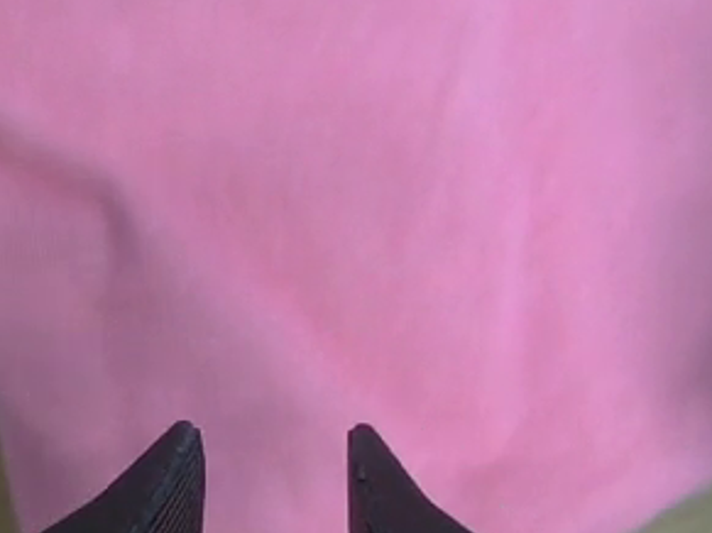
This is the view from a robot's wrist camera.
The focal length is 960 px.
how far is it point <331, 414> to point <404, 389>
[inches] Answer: about 0.8 inches
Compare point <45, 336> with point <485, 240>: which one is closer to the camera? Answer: point <45, 336>
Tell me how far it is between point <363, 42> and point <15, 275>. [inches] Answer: about 3.6 inches
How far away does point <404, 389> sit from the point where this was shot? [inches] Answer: about 9.0 inches
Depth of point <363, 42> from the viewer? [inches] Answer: about 8.5 inches
